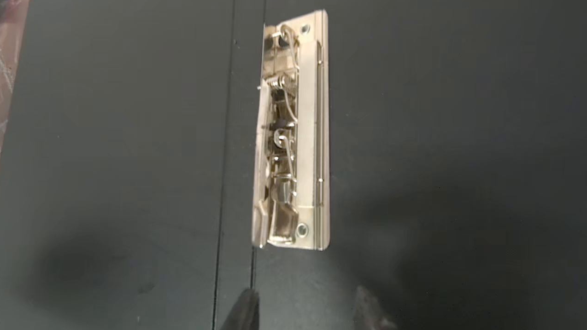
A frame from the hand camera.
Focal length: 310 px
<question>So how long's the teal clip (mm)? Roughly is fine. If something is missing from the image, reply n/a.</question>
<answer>n/a</answer>
